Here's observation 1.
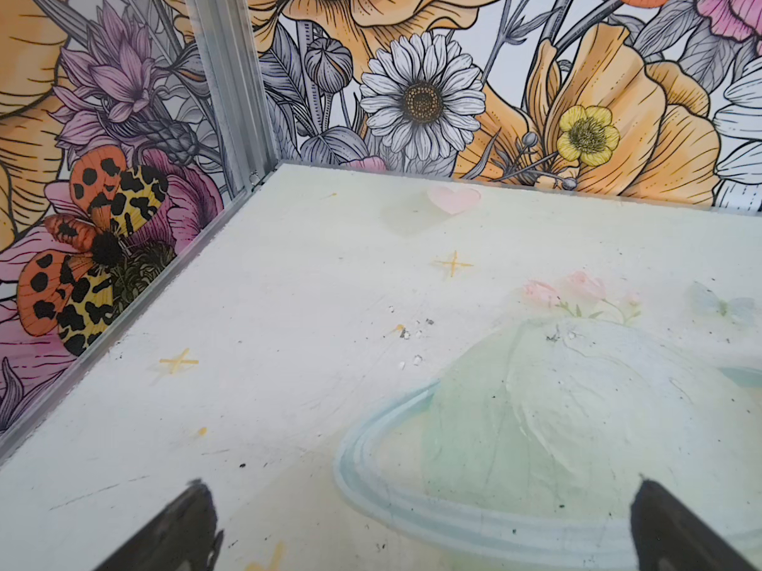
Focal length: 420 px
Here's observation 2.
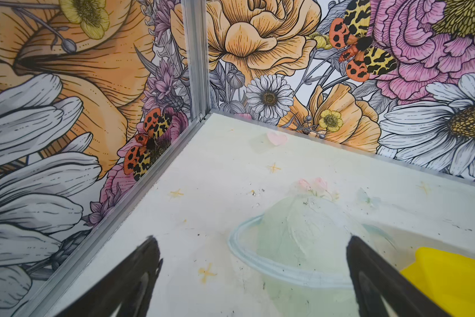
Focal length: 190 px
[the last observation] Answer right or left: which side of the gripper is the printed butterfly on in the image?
right
